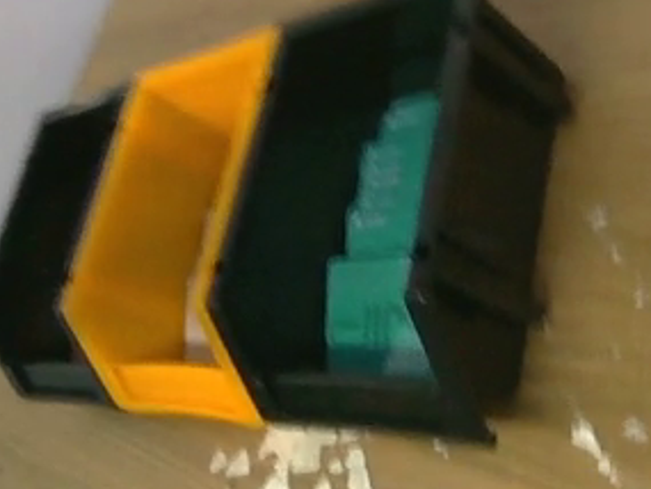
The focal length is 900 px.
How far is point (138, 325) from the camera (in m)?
0.484
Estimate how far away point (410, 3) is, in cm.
37.1
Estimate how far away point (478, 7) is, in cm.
33.5
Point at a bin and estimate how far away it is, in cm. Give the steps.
Pixel: (428, 37)
Endpoints: (245, 170), (539, 212)
Apparent size = √((539 - 245)² + (212 - 170)²) = 297 px
Actual size ≈ 12.9 cm
Distance = focal length · actual size / apparent size = 900 · 12.9 / 297 = 39.1 cm
